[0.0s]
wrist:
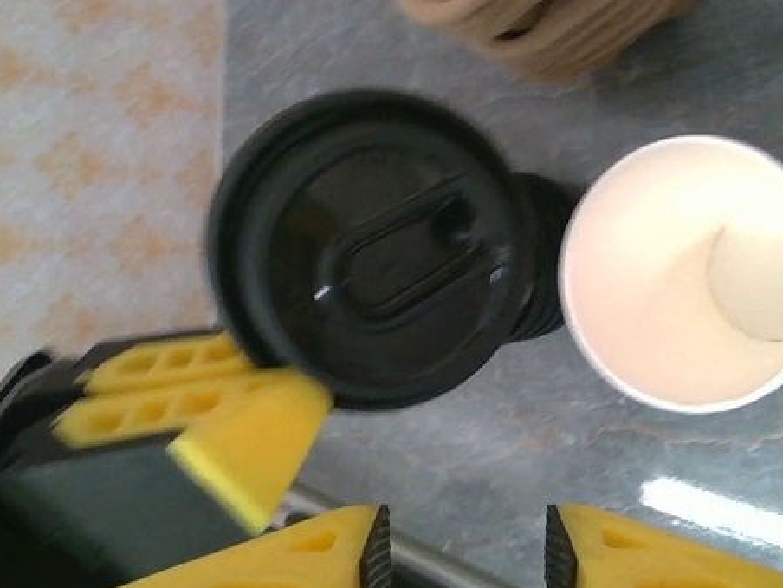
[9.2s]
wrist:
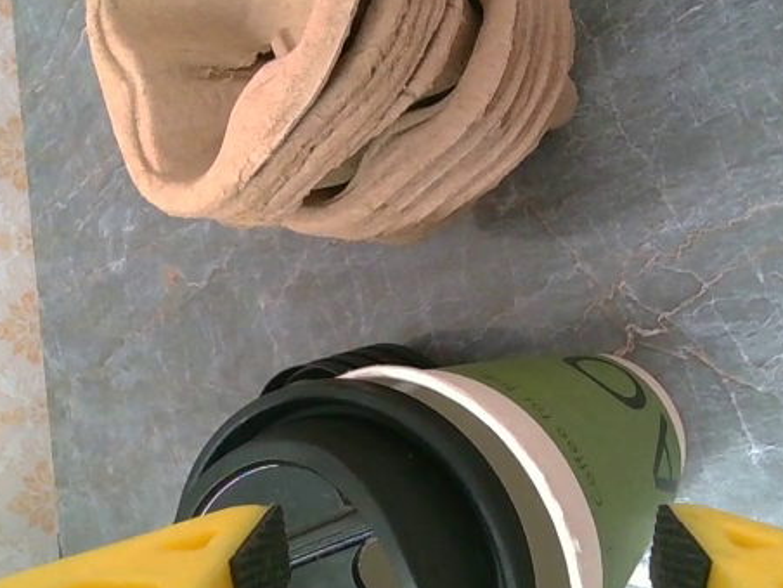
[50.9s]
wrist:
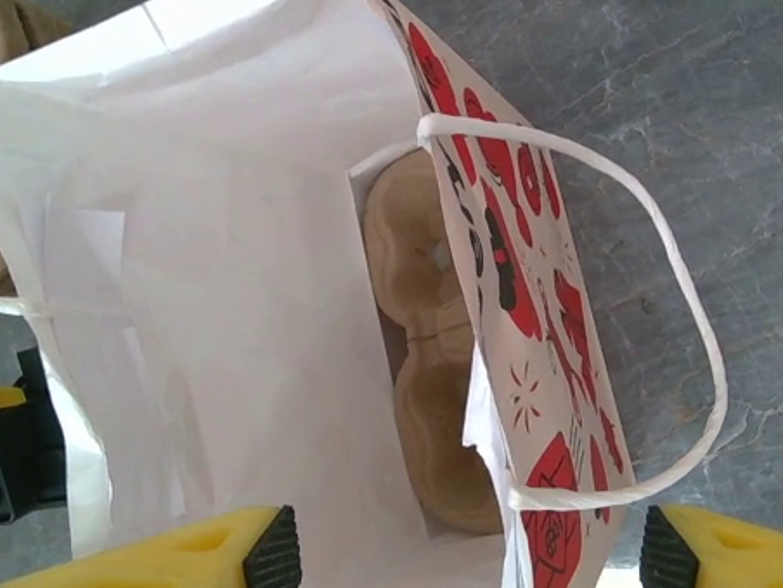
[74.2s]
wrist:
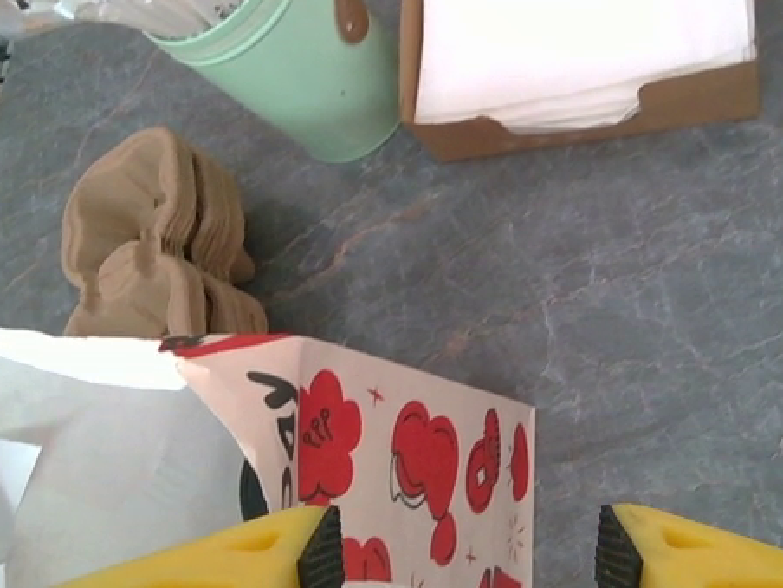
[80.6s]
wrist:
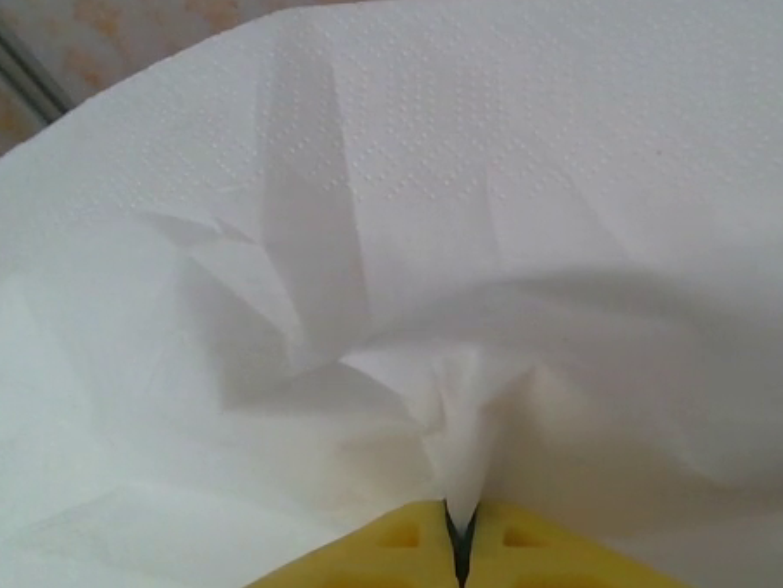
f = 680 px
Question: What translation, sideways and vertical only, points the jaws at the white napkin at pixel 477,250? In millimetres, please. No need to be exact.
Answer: 1 mm to the right, 29 mm up

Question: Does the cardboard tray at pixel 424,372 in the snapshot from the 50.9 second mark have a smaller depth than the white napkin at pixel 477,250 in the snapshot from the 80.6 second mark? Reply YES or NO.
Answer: NO

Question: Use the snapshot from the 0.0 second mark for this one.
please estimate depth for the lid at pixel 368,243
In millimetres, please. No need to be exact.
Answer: approximately 172 mm

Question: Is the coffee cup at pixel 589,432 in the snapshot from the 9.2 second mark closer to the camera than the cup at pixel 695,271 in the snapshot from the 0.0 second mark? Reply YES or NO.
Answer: YES

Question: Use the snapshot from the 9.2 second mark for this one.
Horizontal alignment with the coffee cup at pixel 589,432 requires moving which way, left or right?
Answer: right

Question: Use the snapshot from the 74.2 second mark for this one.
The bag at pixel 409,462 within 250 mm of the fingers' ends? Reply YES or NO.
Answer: YES

